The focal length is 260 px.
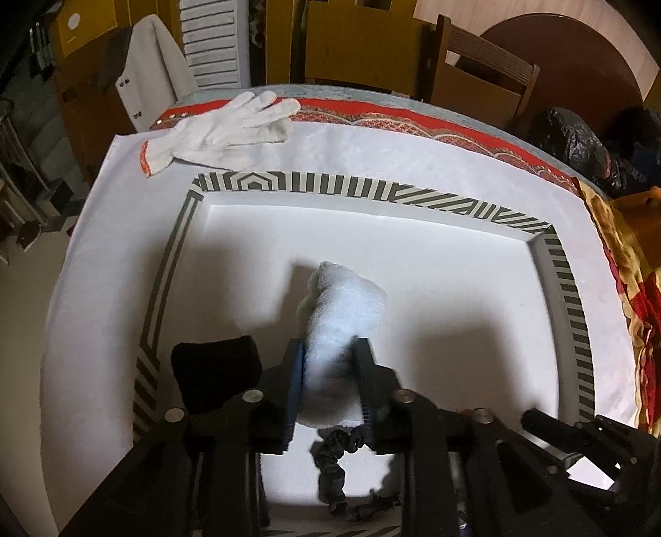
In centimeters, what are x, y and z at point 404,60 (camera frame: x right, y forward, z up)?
(21.1, 55.6, 60.6)

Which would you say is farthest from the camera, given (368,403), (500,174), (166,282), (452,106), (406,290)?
(452,106)

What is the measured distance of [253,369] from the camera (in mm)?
114

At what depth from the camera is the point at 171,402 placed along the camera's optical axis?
12.2cm

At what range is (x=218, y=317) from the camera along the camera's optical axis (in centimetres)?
15.4

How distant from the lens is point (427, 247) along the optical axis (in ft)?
0.645

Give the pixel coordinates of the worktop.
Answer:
[96,271]

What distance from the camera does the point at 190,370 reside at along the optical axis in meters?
0.108

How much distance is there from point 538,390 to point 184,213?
12.09 inches

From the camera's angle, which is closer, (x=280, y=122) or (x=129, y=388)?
(x=129, y=388)

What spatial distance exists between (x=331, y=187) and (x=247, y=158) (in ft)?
0.335

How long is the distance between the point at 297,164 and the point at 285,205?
59mm

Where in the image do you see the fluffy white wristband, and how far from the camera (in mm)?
(341, 309), 117 mm

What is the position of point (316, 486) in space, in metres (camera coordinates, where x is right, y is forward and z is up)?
(-0.008, 0.112, -0.126)

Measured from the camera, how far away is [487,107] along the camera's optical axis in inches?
23.29

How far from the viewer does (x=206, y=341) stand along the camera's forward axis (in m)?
0.146

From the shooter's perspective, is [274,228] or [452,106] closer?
[274,228]

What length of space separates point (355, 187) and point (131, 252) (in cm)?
18.9

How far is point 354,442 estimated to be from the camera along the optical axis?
119 mm
